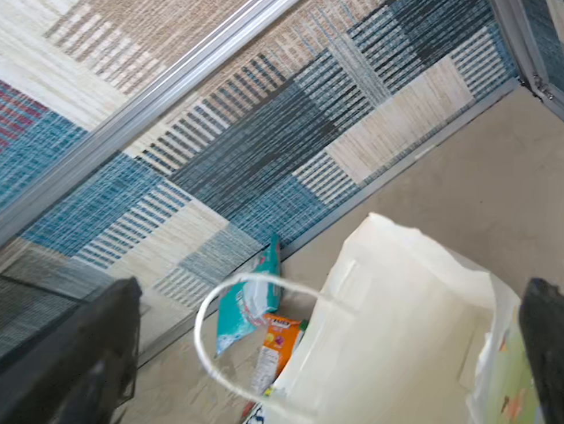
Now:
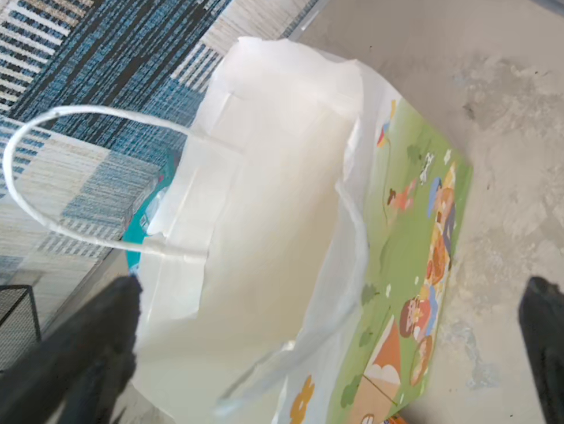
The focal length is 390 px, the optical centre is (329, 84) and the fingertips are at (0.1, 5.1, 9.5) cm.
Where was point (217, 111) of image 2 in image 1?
[343, 276]
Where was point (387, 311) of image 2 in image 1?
out of view
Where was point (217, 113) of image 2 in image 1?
[342, 278]
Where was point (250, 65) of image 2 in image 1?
[377, 238]
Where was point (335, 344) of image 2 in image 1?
out of view
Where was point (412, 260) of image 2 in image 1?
out of view
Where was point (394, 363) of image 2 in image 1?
out of view
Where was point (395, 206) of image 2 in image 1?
[508, 414]
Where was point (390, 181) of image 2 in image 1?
[506, 388]
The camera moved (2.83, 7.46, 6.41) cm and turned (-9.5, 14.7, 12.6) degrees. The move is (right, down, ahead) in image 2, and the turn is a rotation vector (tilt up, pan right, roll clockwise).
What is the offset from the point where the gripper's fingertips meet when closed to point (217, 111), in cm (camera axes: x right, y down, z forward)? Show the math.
In image 1: (343, 276)
Lens distortion: small, but non-square pixels can throw off triangulation
Depth by eye ≈ 27.8 cm
Right of the camera = (x - centre x) · depth / focal length = (217 - 329) · 27.8 / 390 = -8.0 cm
Down from the camera = (y - centre y) · depth / focal length = (111 - 84) · 27.8 / 390 = 1.9 cm
Offset = (right, down, depth) - fingertips = (-8.0, 1.9, 27.8) - (0.1, 5.1, 9.5) = (-8.1, -3.2, 18.3) cm
Between the fingers? no
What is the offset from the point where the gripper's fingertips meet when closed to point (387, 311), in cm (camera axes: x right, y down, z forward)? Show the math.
In image 1: out of view, so can't triangulate
Depth by eye ≈ 27.9 cm
Right of the camera ≈ 4.2 cm
Down from the camera ≈ 15.1 cm
Offset = (right, down, depth) - fingertips = (4.2, 15.1, 27.9) - (0.1, 5.1, 9.5) = (4.1, 10.0, 18.4) cm
Between the fingers? no
